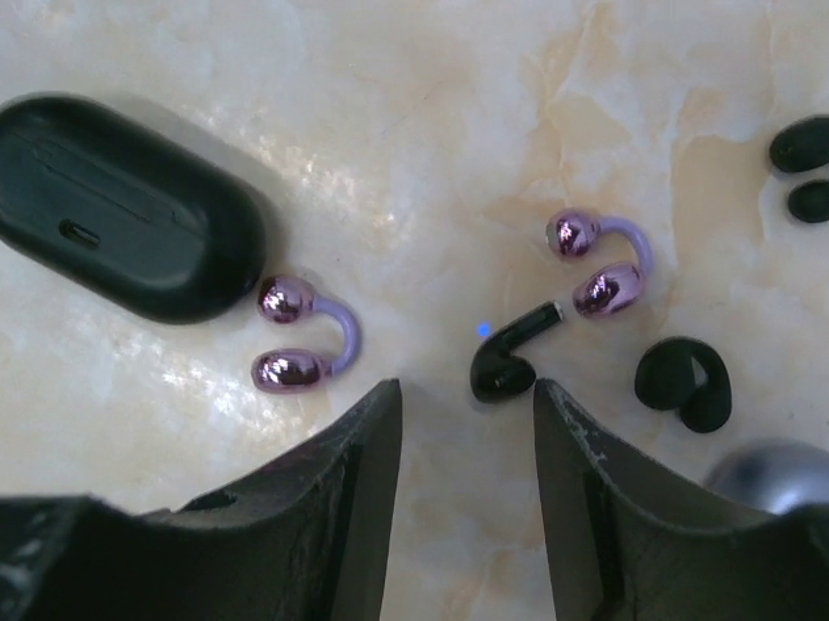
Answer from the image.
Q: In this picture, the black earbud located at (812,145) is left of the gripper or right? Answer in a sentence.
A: Compared with the jaws, the black earbud located at (812,145) is off to the right.
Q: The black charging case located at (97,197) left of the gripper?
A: Yes.
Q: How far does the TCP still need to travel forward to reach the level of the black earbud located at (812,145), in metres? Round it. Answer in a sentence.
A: The approach-axis offset between the TCP and the black earbud located at (812,145) is 0.04 m.
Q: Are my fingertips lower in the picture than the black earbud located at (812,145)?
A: Yes.
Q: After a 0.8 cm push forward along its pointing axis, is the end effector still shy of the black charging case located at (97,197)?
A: Yes.
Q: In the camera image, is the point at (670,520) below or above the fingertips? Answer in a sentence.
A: In the camera image, the point at (670,520) is below the fingertips.
